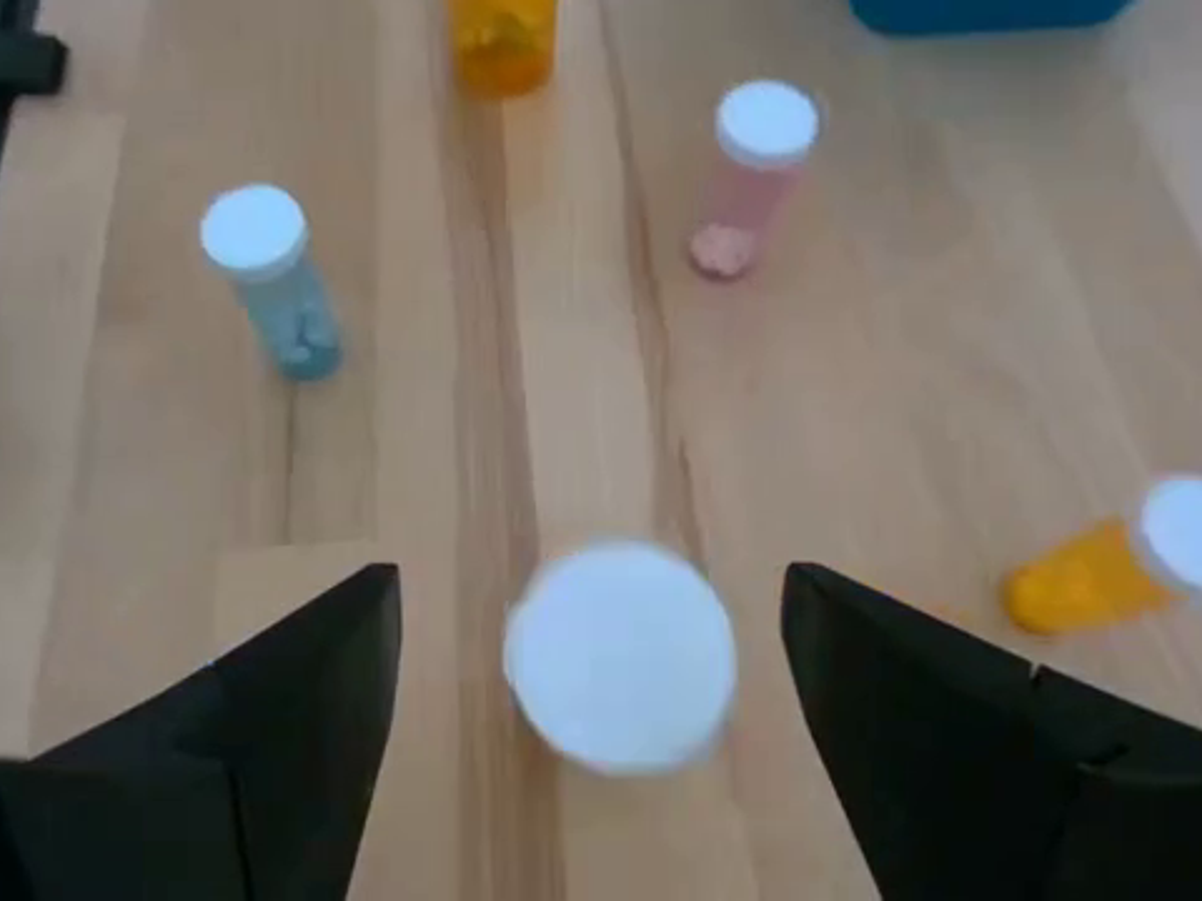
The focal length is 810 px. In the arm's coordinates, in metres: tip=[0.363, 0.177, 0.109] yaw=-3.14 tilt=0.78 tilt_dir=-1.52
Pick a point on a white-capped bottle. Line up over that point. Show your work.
White-capped bottle: at (622, 651)
Spot straight below the gripper: (580, 659)
Offset right in the picture ≈ 0.009 m
Offset up in the picture ≈ 0.001 m
Picture right, in the arm's axes = (cos(yaw), sin(yaw)) = (cos(-3.14), sin(-3.14)) = (-1.000, -0.002)
Picture up, in the arm's axes = (-sin(yaw), cos(yaw)) = (0.002, -1.000)
Move = offset right × picture right + offset up × picture up = 0.009 × (-1.000, -0.002) + 0.001 × (0.002, -1.000) = (-0.009, -0.001) m
Goal = tip + move = (0.363, 0.177) + (-0.009, -0.001) = (0.354, 0.176) m
Length of the move = √((-0.009)² + (-0.001)²) = 0.009 m
Lined up already (within 0.02 m)? 0.009 < 0.02, so yes
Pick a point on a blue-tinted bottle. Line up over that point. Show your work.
Blue-tinted bottle: at (269, 279)
Spot straight below the gripper: (580, 659)
Offset right in the picture ≈ -0.076 m
Offset up in the picture ≈ 0.097 m
Picture right, in the arm's axes = (cos(yaw), sin(yaw)) = (cos(-3.14), sin(-3.14)) = (-1.000, -0.002)
Picture up, in the arm's axes = (-sin(yaw), cos(yaw)) = (0.002, -1.000)
Move = offset right × picture right + offset up × picture up = -0.076 × (-1.000, -0.002) + 0.097 × (0.002, -1.000) = (0.076, -0.097) m
Goal = tip + move = (0.363, 0.177) + (0.076, -0.097) = (0.439, 0.080) m
Length of the move = √(0.076² + (-0.097)²) = 0.123 m
Lined up already (within 0.02 m)? 0.123 ≥ 0.02, so no
